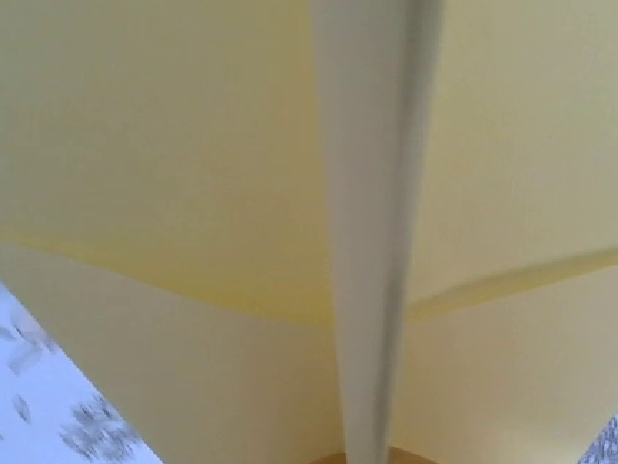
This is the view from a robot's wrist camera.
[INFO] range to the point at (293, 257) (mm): 113
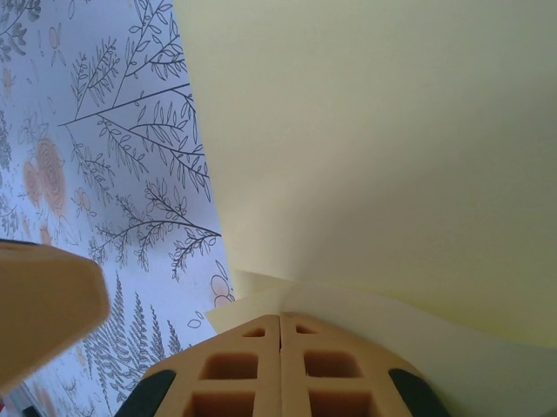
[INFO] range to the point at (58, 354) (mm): 75
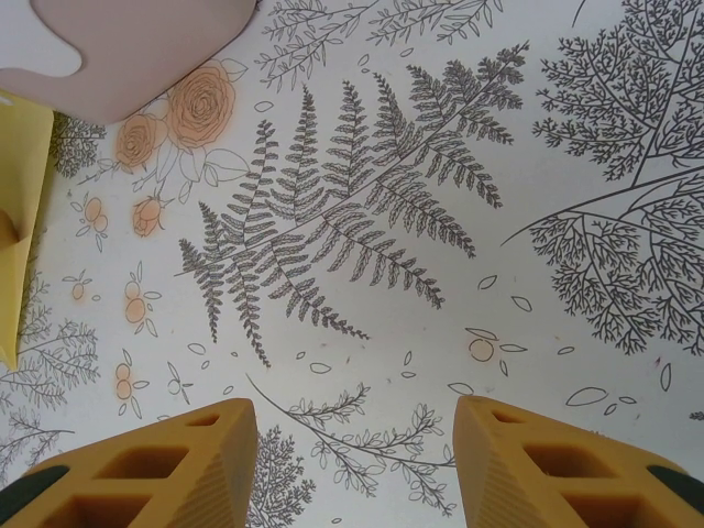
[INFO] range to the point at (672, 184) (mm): 121
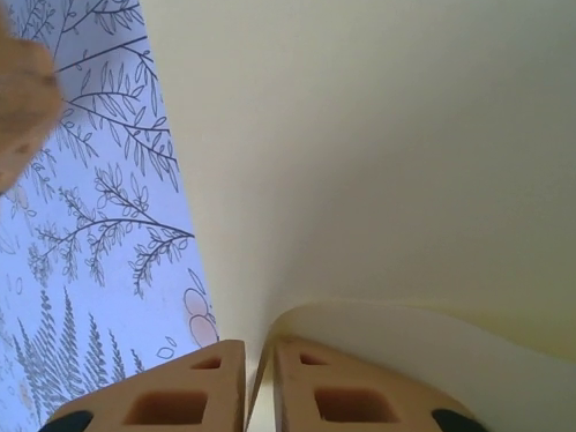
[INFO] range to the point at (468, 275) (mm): 67
